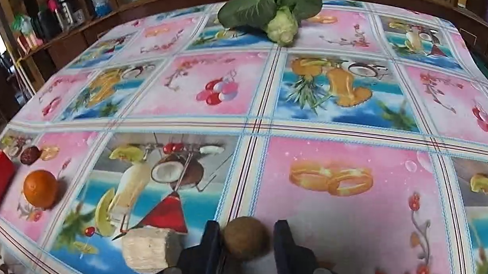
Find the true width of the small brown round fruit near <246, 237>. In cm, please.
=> 2.3 cm
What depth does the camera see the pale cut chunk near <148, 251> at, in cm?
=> 10.7 cm
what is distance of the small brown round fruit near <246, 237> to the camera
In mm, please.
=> 112 mm
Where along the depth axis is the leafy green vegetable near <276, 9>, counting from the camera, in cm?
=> 25.9 cm
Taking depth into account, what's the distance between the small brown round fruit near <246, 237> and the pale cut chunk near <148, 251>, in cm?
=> 4.8 cm
